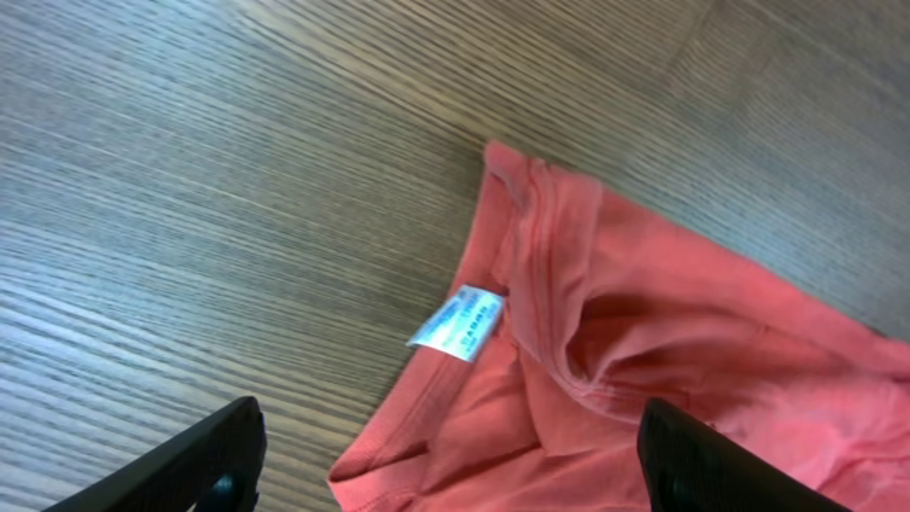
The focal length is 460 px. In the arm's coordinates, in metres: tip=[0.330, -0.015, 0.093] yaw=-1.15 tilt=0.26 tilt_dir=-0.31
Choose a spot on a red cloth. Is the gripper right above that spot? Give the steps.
Red cloth: pixel (649, 315)
Spot straight below the gripper: (410, 271)
Offset right in the image ≈ 0.106 m
Offset up in the image ≈ -0.021 m
Image right, in the arm's axes = (cos(yaw), sin(yaw)) = (cos(-1.15), sin(-1.15)) = (0.408, -0.913)
Image up, in the arm's axes = (-sin(yaw), cos(yaw)) = (0.913, 0.408)
Move = offset right · image right + offset up · image up = 0.106 · (0.408, -0.913) + (-0.021) · (0.913, 0.408) = (0.024, -0.105) m
New position = tip + move = (0.330, -0.015) + (0.024, -0.105) = (0.354, -0.120) m
Length of the move = √(0.024² + (-0.105)²) = 0.108 m
Lined up (within 0.02 m)? 0.108 ≥ 0.02, so no
